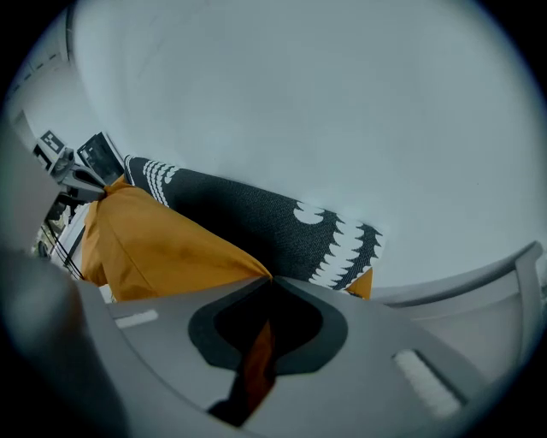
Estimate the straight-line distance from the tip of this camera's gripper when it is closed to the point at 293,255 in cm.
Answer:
10.4

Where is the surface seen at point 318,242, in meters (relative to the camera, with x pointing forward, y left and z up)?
(0.176, -0.064, -0.037)

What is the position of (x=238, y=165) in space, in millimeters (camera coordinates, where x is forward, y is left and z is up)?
(216, 62, 90)

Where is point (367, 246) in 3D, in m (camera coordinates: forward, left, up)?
(0.151, -0.128, -0.042)

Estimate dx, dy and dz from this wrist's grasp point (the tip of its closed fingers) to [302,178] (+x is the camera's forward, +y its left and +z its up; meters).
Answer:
(0.069, -0.048, 0.106)

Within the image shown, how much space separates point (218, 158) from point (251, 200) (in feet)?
0.356

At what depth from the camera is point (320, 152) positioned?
138 millimetres

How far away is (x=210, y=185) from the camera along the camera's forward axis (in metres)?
0.253

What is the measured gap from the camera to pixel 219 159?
0.747 feet

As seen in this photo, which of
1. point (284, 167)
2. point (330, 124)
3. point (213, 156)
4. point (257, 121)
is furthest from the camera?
point (213, 156)

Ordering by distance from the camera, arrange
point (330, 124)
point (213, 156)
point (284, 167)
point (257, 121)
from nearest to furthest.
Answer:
1. point (330, 124)
2. point (257, 121)
3. point (284, 167)
4. point (213, 156)

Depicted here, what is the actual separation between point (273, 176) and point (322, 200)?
0.085 m

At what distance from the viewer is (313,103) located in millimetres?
101

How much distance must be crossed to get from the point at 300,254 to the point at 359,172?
0.463 feet

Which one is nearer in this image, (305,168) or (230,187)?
(305,168)

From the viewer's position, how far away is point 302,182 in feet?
0.594

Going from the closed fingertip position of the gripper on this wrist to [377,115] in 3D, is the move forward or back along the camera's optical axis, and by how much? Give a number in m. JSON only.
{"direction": "back", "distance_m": 0.027}

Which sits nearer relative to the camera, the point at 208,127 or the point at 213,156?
the point at 208,127

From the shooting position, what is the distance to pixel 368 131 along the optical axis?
3.73 inches

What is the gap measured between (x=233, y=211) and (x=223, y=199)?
33mm

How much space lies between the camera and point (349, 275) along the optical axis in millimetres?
168

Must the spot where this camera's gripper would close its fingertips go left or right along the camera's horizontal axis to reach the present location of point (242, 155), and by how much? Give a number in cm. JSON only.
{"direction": "left", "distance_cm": 4.3}

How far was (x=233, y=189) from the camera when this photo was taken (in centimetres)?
23.4

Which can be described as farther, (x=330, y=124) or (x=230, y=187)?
(x=230, y=187)

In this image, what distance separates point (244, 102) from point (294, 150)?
3.52 inches

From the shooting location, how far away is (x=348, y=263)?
0.531 ft

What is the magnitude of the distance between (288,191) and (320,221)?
6.8cm
